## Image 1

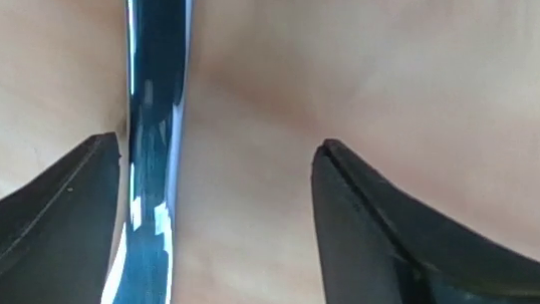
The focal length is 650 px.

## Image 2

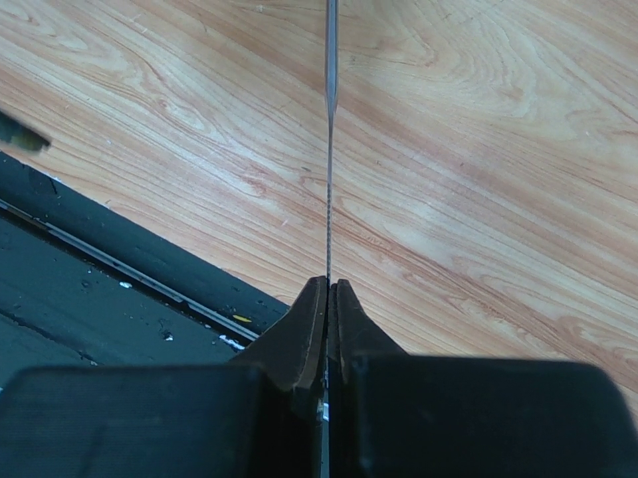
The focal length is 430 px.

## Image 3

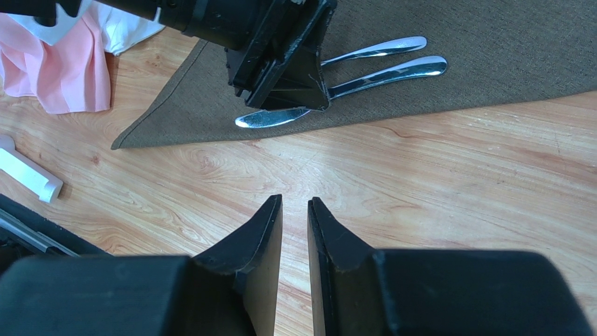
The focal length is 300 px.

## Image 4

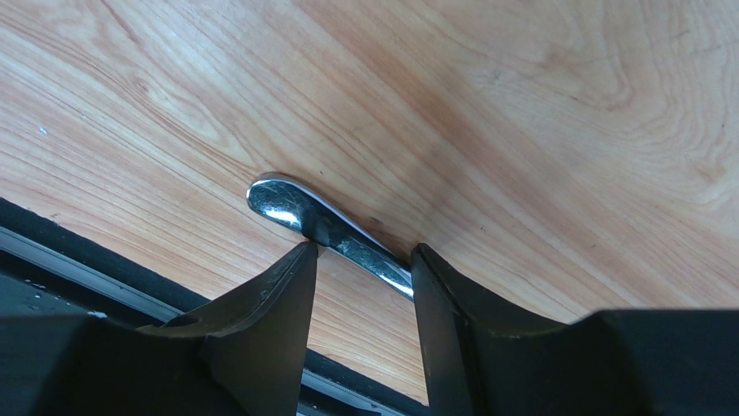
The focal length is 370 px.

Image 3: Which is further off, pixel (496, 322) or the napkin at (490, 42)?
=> I think the napkin at (490, 42).
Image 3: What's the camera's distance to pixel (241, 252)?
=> Depth: 79 mm.
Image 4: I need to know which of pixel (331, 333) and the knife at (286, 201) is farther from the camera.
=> That's pixel (331, 333).
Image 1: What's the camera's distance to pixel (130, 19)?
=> Pixel (130, 19) sits about 137 mm away.
